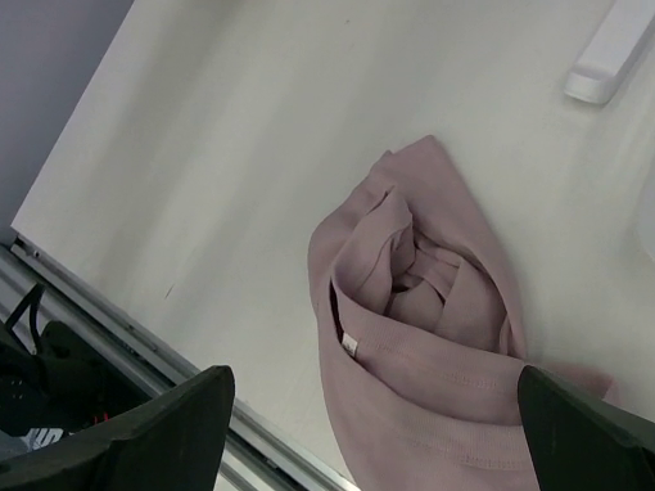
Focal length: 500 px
Operator: The gripper must shift which way to line up with the ribbed pink fabric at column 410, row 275, left or right?
Robot: Right.
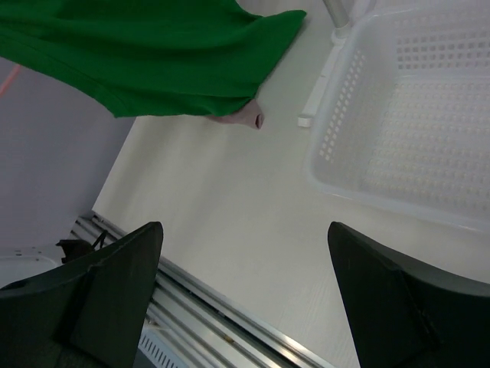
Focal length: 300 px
Operator: The gripper must shift which way to line up with the basket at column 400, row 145, left or right?
Robot: Right.
